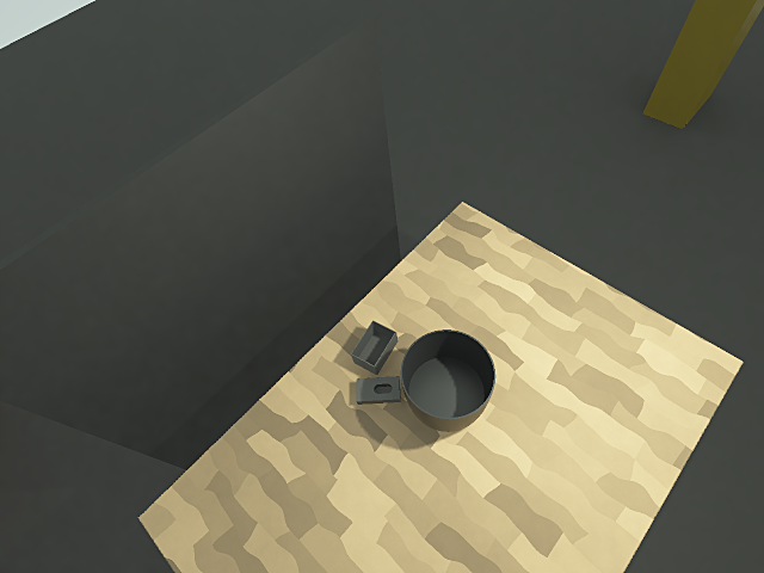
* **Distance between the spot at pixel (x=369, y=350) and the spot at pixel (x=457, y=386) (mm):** 231
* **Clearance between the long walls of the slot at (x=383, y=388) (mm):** 23
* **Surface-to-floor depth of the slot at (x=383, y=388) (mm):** 18
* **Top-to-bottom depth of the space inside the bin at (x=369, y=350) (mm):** 54
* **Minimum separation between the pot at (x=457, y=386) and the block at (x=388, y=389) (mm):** 14
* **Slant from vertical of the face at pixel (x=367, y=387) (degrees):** 89
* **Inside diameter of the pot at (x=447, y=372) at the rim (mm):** 188
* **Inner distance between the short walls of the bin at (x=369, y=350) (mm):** 97
